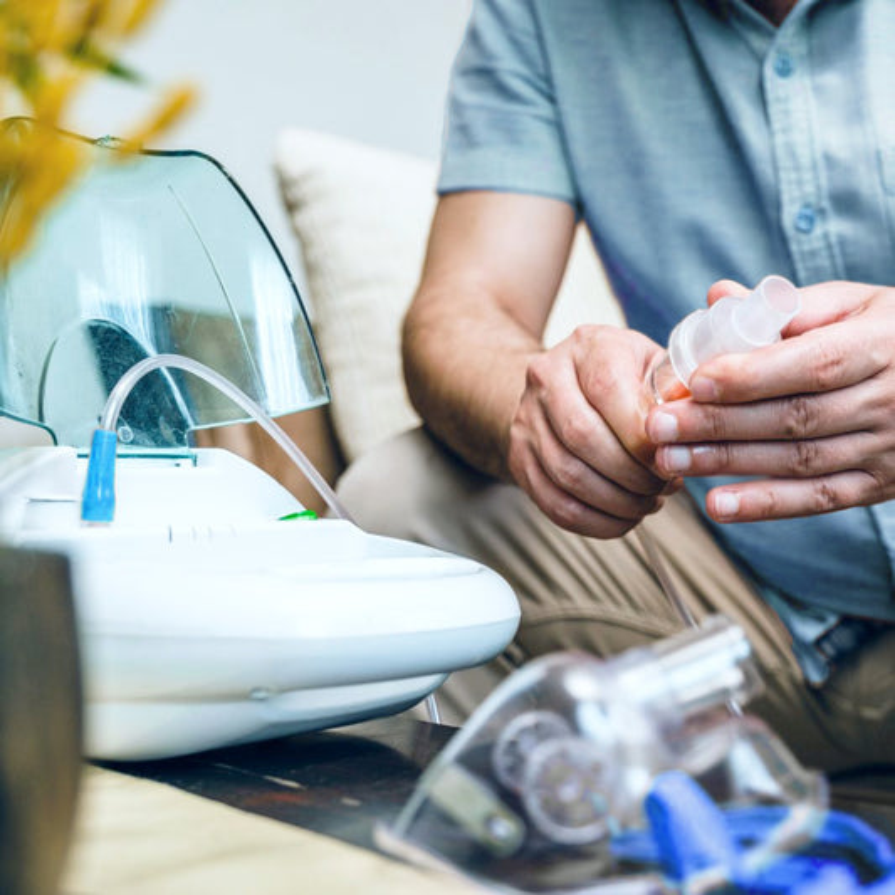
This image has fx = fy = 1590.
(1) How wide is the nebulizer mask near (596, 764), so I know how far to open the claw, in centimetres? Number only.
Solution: 8.7
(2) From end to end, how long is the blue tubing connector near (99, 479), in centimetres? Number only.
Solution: 4.1
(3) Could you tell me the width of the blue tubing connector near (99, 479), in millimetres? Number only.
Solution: 11
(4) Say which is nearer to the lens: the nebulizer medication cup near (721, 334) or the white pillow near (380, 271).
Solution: nebulizer medication cup
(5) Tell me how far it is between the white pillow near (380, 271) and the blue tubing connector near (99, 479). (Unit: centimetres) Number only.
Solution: 62.7
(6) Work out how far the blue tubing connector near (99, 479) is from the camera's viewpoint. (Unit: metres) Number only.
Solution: 0.700
